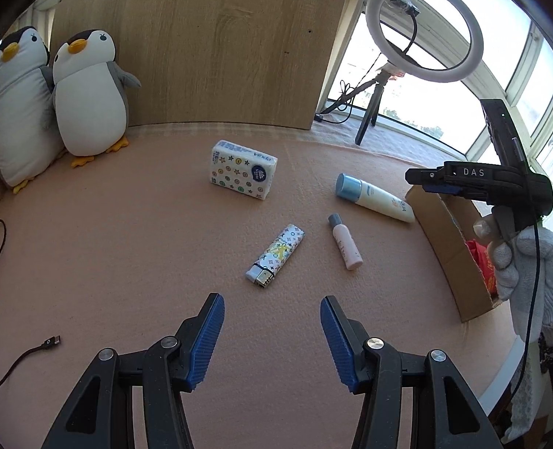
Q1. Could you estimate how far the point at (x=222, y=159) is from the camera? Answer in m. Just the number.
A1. 0.244

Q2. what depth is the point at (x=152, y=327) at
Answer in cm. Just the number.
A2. 15.9

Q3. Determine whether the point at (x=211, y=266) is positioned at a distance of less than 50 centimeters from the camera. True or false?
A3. True.

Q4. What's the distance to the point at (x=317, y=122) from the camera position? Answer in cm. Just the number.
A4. 47.6

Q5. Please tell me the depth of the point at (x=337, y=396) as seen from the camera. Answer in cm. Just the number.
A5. 15.6

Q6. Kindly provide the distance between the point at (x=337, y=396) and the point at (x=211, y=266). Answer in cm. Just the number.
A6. 17.5

